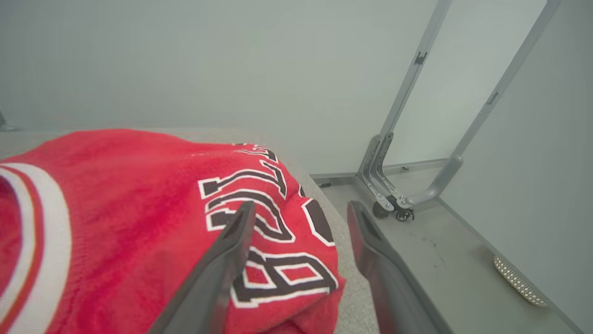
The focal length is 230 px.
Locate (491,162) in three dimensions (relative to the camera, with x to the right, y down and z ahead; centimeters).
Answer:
(57.2, -6.7, 65.2)

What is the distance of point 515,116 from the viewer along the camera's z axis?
589 millimetres

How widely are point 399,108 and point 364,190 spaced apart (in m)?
0.314

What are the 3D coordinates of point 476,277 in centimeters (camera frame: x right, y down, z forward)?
(55.4, 28.0, 68.2)

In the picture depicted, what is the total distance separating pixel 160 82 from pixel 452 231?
101.1 cm

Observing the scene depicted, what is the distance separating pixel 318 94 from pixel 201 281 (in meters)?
0.646

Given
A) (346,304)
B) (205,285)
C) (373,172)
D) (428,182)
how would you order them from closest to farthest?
(205,285)
(346,304)
(373,172)
(428,182)

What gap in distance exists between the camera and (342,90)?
0.654 m

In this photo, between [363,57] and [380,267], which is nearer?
[380,267]

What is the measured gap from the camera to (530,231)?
1.884 feet

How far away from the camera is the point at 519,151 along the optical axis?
58.5 centimetres

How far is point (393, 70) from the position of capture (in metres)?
0.666

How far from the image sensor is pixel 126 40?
43.0 cm

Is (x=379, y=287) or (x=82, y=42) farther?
(x=82, y=42)

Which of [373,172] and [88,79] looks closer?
[88,79]

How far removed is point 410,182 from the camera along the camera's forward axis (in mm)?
1003

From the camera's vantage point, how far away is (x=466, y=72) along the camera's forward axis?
75.7 cm

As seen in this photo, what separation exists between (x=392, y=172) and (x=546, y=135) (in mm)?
518

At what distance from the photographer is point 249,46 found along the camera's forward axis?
51.1cm

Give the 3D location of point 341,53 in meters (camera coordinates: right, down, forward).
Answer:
(0.119, -0.342, 0.587)

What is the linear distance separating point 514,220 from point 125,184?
852mm

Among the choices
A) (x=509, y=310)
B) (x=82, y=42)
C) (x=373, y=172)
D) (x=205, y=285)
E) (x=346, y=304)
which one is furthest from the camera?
(x=373, y=172)

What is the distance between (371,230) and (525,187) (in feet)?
2.498
